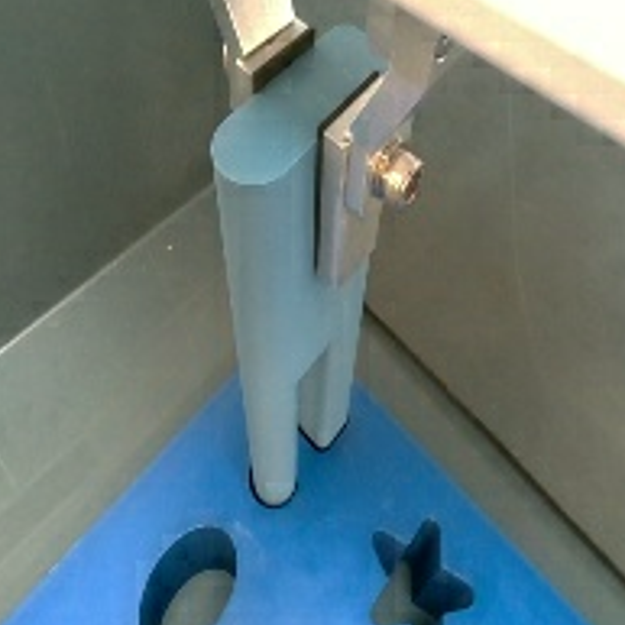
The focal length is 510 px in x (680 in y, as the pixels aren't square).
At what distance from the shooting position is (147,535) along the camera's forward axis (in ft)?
0.707

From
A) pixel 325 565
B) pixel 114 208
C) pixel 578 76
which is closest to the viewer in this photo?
pixel 578 76

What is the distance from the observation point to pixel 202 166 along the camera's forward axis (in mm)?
379

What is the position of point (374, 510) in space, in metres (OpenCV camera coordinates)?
(0.028, 0.068, 0.233)

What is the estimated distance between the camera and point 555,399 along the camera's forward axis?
0.290 metres

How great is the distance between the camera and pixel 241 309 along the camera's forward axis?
147mm

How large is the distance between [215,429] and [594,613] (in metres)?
0.212

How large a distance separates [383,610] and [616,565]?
0.424ft

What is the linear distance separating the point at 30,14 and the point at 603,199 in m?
0.311

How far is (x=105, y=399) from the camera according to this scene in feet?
0.973

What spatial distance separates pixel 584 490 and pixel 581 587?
0.127 ft

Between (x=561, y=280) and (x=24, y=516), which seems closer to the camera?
(x=24, y=516)

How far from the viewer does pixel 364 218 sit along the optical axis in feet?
0.459

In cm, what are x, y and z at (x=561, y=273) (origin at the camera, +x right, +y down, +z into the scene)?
(13.8, -1.6, 28.7)

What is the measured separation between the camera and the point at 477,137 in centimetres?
30.6

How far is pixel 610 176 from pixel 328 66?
0.208 metres

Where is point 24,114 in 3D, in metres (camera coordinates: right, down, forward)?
(-0.160, -0.082, 0.271)

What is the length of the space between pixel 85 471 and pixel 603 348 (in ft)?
0.947

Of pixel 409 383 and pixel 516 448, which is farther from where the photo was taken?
pixel 409 383

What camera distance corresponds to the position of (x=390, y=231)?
33.5 centimetres

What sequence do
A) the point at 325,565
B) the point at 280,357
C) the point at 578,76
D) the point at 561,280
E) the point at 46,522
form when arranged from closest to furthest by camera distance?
the point at 578,76 < the point at 280,357 < the point at 325,565 < the point at 46,522 < the point at 561,280

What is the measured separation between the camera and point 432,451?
304 mm

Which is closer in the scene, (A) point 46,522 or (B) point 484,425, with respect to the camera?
(A) point 46,522
